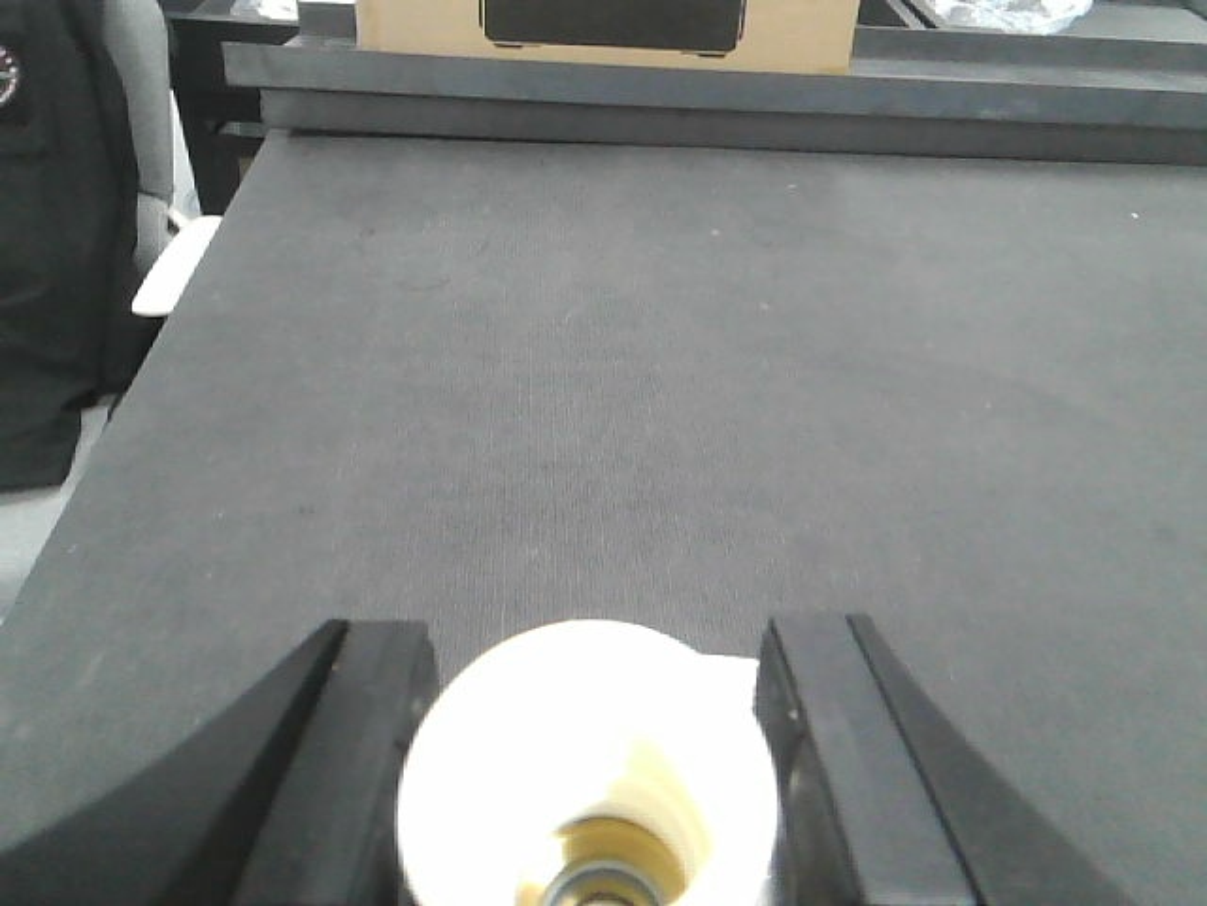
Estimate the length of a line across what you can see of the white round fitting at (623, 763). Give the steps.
True span: about 3.9 cm
Opposite edges: (406, 763), (770, 763)
Span in pixels = 770 - 406 = 364 px
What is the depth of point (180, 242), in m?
0.937
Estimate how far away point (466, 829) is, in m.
0.099
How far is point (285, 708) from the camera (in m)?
0.093
